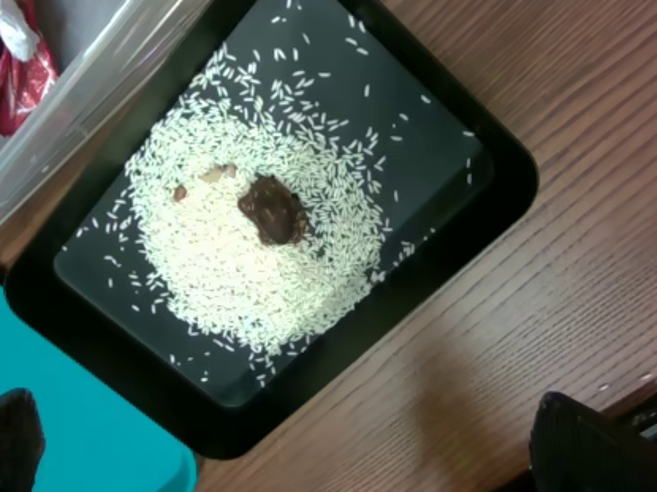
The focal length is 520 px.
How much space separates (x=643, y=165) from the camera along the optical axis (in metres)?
0.31

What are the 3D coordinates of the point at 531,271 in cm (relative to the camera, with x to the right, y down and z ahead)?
(12.5, 1.5, 33.0)

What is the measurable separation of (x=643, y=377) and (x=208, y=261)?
29.6 cm

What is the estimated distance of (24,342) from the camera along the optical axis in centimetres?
35.2

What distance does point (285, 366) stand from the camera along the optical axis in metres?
0.35

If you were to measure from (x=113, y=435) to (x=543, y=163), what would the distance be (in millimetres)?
354

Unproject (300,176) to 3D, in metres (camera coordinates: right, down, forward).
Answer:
(-0.017, -0.042, 0.306)

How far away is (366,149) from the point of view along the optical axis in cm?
30.0

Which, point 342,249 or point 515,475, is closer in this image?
point 342,249

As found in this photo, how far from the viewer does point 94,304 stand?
340 millimetres

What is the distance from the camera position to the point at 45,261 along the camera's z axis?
323mm

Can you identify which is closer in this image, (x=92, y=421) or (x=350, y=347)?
(x=350, y=347)

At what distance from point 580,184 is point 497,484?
21.4cm

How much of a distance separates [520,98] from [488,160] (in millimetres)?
37

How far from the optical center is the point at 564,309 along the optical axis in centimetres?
34.0

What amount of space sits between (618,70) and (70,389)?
16.08 inches

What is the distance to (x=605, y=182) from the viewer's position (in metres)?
0.31

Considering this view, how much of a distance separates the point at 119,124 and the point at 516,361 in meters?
0.30

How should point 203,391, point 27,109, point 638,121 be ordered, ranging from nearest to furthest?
point 27,109 → point 638,121 → point 203,391

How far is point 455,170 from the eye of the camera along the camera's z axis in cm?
30.6

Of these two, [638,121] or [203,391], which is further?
[203,391]

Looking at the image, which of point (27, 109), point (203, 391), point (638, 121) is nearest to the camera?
point (27, 109)

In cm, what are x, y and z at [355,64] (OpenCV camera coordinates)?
(1.5, -10.1, 28.3)
